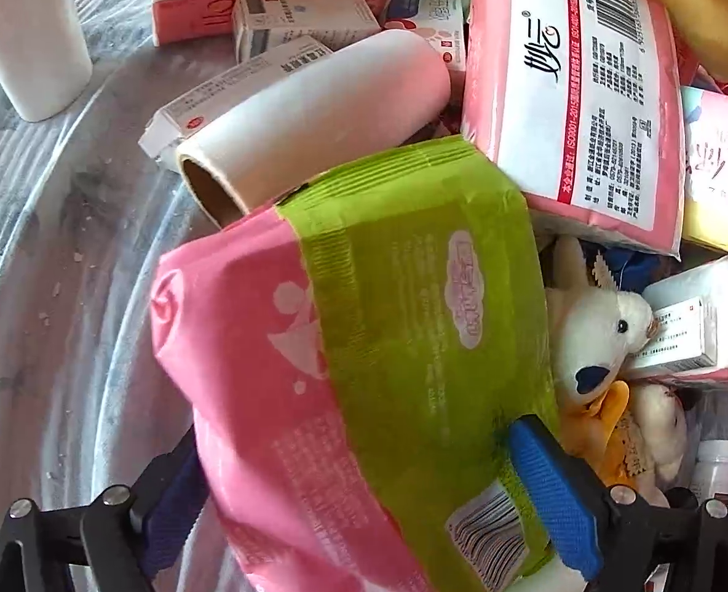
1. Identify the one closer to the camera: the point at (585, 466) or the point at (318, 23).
The point at (585, 466)
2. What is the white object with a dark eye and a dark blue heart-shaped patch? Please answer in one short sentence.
It is a plush toy animal.
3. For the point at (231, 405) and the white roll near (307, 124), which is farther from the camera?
The white roll near (307, 124)
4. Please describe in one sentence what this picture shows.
A gripper with blue pads holds a pink and green plastic package above a pile of assorted items, including boxes, plush toys and a white roll.
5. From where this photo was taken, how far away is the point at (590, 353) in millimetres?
117 millimeters
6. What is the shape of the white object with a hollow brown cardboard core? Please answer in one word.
Cylindrical
